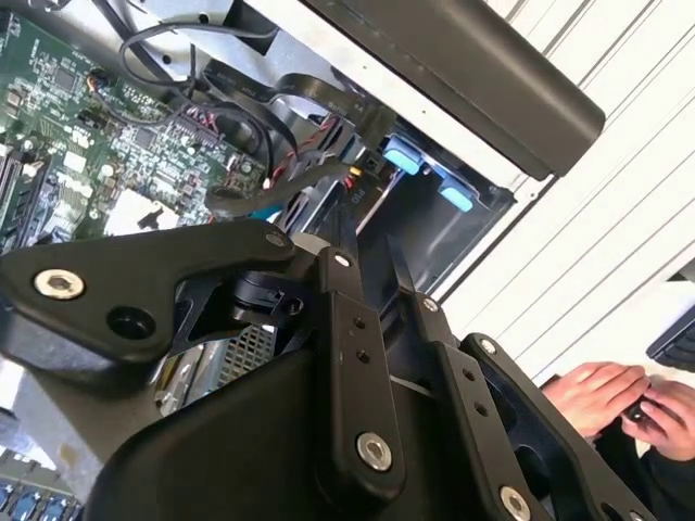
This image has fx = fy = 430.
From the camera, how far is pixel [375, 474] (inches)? Depth: 2.4 in.
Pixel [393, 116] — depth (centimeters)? Close to 13.8 cm.
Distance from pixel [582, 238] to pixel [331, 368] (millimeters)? Around 378 mm, point to point.
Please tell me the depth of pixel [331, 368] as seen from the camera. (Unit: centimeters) Roughly 7.8 cm from the viewpoint.
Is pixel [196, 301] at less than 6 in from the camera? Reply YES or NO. YES
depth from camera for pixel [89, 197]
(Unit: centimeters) 33.0 cm from the camera.
